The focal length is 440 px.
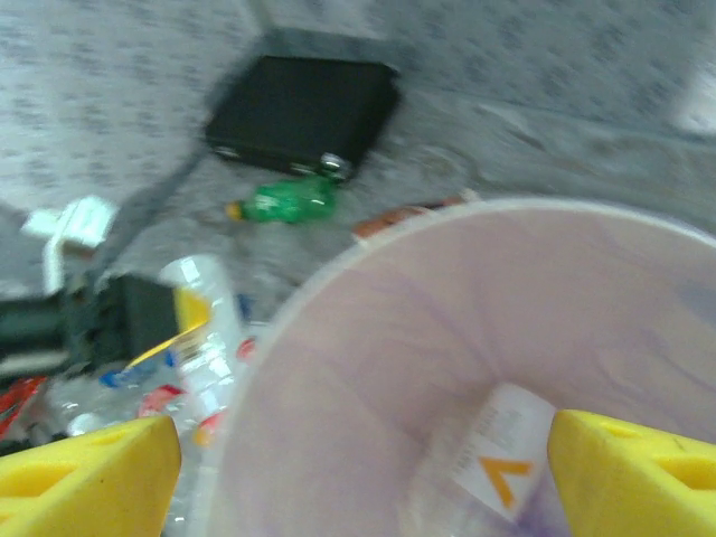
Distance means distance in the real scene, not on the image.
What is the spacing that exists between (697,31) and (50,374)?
0.646 meters

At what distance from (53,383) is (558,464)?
0.775 metres

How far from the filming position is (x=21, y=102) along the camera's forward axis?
1.981 feet

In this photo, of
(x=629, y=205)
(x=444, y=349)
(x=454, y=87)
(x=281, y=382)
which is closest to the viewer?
(x=281, y=382)

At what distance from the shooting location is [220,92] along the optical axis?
0.832 meters

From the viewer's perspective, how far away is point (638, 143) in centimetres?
53.8

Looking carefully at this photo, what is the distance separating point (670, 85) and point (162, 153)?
0.774 m

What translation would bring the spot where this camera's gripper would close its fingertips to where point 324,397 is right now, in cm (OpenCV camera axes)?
(-2.2, 4.4, 17.7)

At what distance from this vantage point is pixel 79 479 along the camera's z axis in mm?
65

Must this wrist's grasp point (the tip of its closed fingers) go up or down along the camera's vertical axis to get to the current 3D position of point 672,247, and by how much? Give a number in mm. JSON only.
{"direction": "up", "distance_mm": 44}

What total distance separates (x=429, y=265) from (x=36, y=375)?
0.842ft

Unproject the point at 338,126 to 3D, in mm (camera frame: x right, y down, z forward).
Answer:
(-31, -205, 631)

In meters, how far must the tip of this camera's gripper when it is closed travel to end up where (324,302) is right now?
0.140

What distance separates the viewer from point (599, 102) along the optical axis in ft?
1.869

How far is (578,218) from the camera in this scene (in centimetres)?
20.0

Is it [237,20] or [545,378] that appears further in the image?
[237,20]

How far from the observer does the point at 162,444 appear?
3.43 inches

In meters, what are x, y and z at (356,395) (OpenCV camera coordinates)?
(-0.002, 0.087, 0.301)

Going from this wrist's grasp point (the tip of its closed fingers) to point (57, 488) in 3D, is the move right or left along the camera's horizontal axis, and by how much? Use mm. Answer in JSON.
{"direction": "left", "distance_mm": 45}

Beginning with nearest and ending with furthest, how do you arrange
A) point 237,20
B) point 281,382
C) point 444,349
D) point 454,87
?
point 281,382, point 444,349, point 454,87, point 237,20

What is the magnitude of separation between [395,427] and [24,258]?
656 mm

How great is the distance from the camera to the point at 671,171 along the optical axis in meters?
0.506

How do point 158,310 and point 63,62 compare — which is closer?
point 158,310

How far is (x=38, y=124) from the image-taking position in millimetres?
628

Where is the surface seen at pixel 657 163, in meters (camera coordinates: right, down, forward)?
(0.356, -0.126, 0.517)

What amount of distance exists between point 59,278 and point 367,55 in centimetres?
63.5

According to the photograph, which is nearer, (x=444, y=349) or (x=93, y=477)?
(x=93, y=477)
